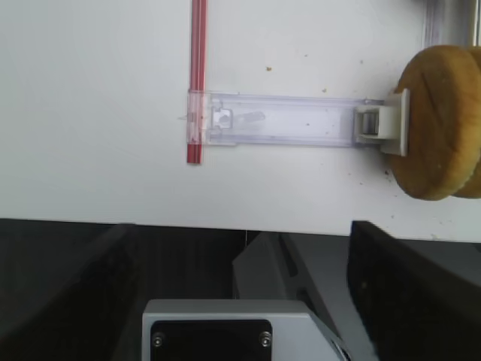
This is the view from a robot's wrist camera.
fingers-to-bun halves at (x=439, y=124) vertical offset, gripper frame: up 0.018 meters
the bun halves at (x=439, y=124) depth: 0.194 meters
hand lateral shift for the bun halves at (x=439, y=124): right 0.103 meters
